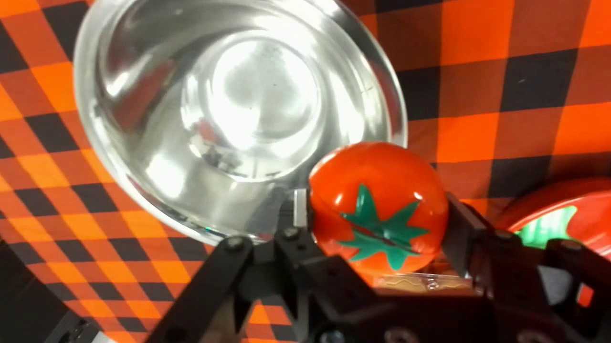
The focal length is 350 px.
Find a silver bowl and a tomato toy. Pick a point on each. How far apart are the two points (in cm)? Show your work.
Silver bowl: at (152, 119), depth: about 23.3 cm
Tomato toy: at (377, 166), depth: about 14.3 cm
Offset in the image plane: about 13.5 cm
Depth offset = 23.3 - 14.3 = 9.0 cm
Distance = sqrt(offset in the image plane^2 + depth offset^2) = sqrt(13.5^2 + 9.0^2) = 16.2 cm
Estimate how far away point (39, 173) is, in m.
0.370
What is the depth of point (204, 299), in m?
0.091
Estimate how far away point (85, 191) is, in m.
0.374
